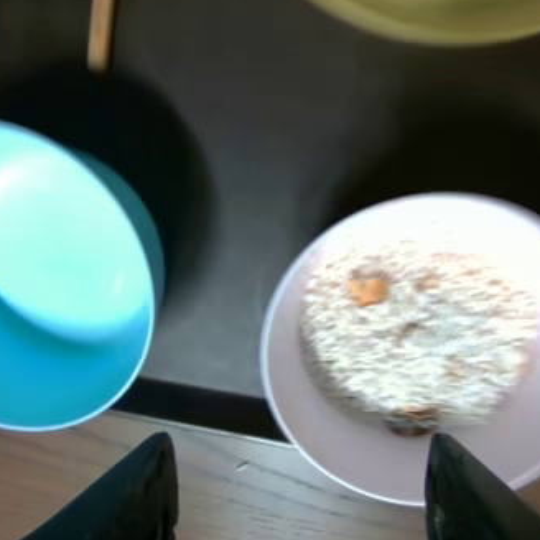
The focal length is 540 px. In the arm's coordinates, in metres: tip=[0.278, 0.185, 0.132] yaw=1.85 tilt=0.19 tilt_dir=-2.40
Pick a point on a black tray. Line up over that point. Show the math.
Black tray: pixel (272, 119)
Where the gripper would land: (322, 290)
Offset right in the picture ≈ -0.022 m
Offset up in the picture ≈ 0.067 m
Picture right, in the arm's axes = (cos(yaw), sin(yaw)) = (cos(1.85), sin(1.85)) = (-0.276, 0.961)
Picture up, in the arm's axes = (-sin(yaw), cos(yaw)) = (-0.961, -0.276)
Move = offset right × picture right + offset up × picture up = -0.022 × (-0.276, 0.961) + 0.067 × (-0.961, -0.276) = (-0.058, -0.040) m
Goal = tip + move = (0.278, 0.185) + (-0.058, -0.040) = (0.220, 0.145) m
Length of the move = √((-0.058)² + (-0.040)²) = 0.070 m
Already lined up (within 0.02 m)? 0.070 ≥ 0.02, so no
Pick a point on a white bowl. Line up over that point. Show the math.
White bowl: pixel (374, 460)
Where the gripper would land: (322, 290)
Offset right in the picture ≈ 0.023 m
Offset up in the picture ≈ -0.069 m
Picture right, in the arm's axes = (cos(yaw), sin(yaw)) = (cos(1.85), sin(1.85)) = (-0.276, 0.961)
Picture up, in the arm's axes = (-sin(yaw), cos(yaw)) = (-0.961, -0.276)
Move = offset right × picture right + offset up × picture up = 0.023 × (-0.276, 0.961) + (-0.069) × (-0.961, -0.276) = (0.060, 0.041) m
Goal = tip + move = (0.278, 0.185) + (0.060, 0.041) = (0.338, 0.226) m
Length of the move = √(0.060² + 0.041²) = 0.073 m
Already lined up (within 0.02 m)? 0.073 ≥ 0.02, so no
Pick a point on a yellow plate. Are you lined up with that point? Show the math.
Yellow plate: pixel (448, 17)
Where the gripper would land: (322, 290)
Offset right in the picture ≈ 0.043 m
Offset up in the picture ≈ 0.101 m
Picture right, in the arm's axes = (cos(yaw), sin(yaw)) = (cos(1.85), sin(1.85)) = (-0.276, 0.961)
Picture up, in the arm's axes = (-sin(yaw), cos(yaw)) = (-0.961, -0.276)
Move = offset right × picture right + offset up × picture up = 0.043 × (-0.276, 0.961) + 0.101 × (-0.961, -0.276) = (-0.109, 0.013) m
Goal = tip + move = (0.278, 0.185) + (-0.109, 0.013) = (0.169, 0.198) m
Length of the move = √((-0.109)² + 0.013²) = 0.110 m
Lined up (within 0.02 m)? 0.110 ≥ 0.02, so no
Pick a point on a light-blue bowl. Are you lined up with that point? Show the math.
Light-blue bowl: pixel (27, 371)
Where the gripper would land: (322, 290)
Offset right in the picture ≈ -0.129 m
Offset up in the picture ≈ -0.041 m
Picture right, in the arm's axes = (cos(yaw), sin(yaw)) = (cos(1.85), sin(1.85)) = (-0.276, 0.961)
Picture up, in the arm's axes = (-sin(yaw), cos(yaw)) = (-0.961, -0.276)
Move = offset right × picture right + offset up × picture up = -0.129 × (-0.276, 0.961) + (-0.041) × (-0.961, -0.276) = (0.075, -0.113) m
Goal = tip + move = (0.278, 0.185) + (0.075, -0.113) = (0.353, 0.072) m
Length of the move = √(0.075² + (-0.113)²) = 0.136 m
Lined up (within 0.02 m)? 0.136 ≥ 0.02, so no
